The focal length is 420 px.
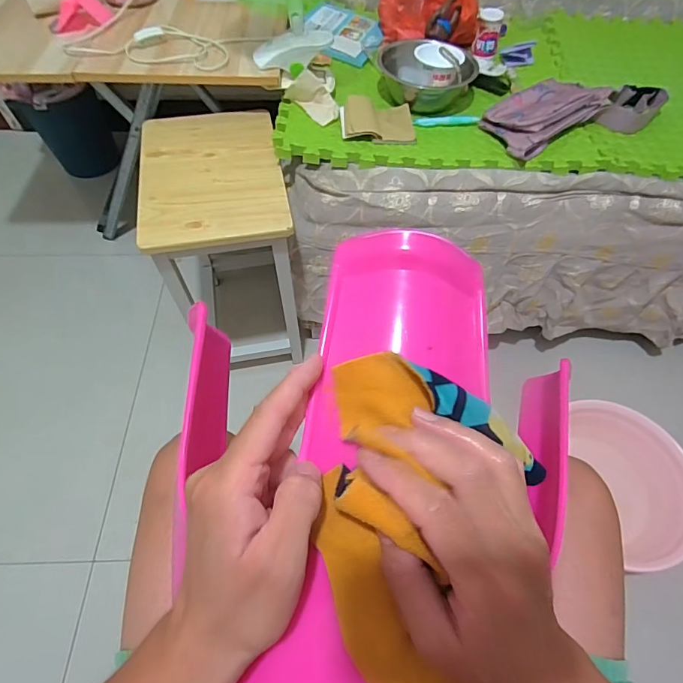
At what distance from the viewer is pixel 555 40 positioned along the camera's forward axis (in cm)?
101.5

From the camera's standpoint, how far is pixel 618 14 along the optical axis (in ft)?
3.630

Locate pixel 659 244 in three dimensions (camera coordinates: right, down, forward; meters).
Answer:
(0.611, -0.185, 0.809)

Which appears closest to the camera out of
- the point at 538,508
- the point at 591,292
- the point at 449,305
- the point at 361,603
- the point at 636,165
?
the point at 361,603

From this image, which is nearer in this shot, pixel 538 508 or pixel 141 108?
pixel 538 508

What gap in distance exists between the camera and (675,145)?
2.662 ft

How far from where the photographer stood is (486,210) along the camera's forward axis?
75.3 cm

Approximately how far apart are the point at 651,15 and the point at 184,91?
4.145 ft

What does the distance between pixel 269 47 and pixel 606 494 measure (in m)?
0.867

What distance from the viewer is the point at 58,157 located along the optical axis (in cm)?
141.4

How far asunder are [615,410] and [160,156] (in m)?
1.054

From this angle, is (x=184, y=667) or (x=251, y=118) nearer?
(x=184, y=667)

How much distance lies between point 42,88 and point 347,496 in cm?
166.0

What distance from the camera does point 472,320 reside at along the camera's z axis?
257mm

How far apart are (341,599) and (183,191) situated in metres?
0.695

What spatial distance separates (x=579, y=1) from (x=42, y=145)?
1.655 meters

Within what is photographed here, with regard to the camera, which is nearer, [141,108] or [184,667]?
[184,667]

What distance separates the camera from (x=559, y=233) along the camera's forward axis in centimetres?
78.1

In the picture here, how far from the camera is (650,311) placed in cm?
97.3

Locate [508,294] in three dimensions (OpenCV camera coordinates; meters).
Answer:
(0.359, -0.098, 0.906)

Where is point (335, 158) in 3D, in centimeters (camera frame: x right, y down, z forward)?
(-0.9, -31.1, 74.3)

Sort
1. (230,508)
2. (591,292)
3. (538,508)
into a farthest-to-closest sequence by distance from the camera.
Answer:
(591,292)
(538,508)
(230,508)

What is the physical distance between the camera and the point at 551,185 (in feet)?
2.438
